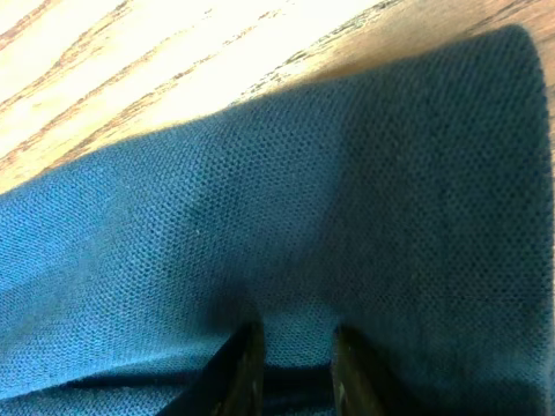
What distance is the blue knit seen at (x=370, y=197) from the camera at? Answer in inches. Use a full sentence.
In camera coordinates, the blue knit seen at (x=370, y=197) has a depth of 2.9 inches.
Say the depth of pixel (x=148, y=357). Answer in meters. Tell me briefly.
Along the camera's viewing axis, pixel (x=148, y=357) is 0.096 meters out.
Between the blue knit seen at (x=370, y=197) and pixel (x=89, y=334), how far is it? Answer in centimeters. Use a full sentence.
The direct distance between pixel (x=89, y=334) and the blue knit seen at (x=370, y=197) works out to 7.3 centimeters.
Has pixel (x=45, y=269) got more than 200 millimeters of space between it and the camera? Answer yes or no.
No.
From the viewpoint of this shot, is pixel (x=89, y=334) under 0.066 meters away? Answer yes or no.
No.
